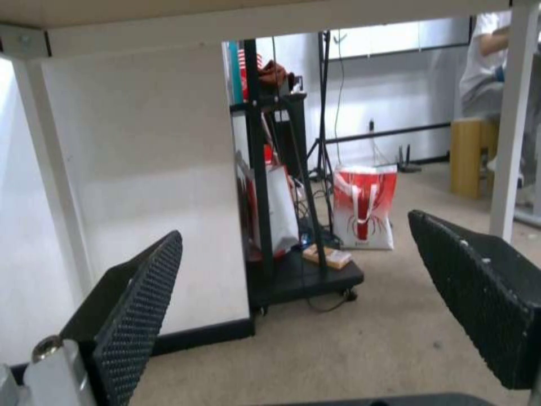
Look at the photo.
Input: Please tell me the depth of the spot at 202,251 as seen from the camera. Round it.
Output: roughly 85 cm
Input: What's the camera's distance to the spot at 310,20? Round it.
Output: roughly 65 cm
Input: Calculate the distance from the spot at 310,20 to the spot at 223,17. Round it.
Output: roughly 21 cm
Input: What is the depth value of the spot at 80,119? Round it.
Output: roughly 74 cm
